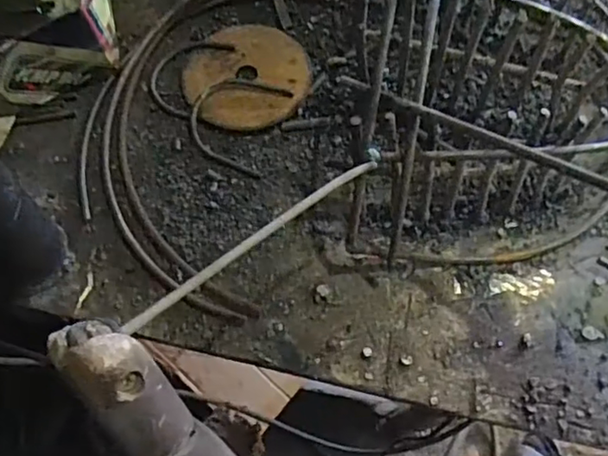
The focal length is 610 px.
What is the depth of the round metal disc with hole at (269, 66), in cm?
43.1
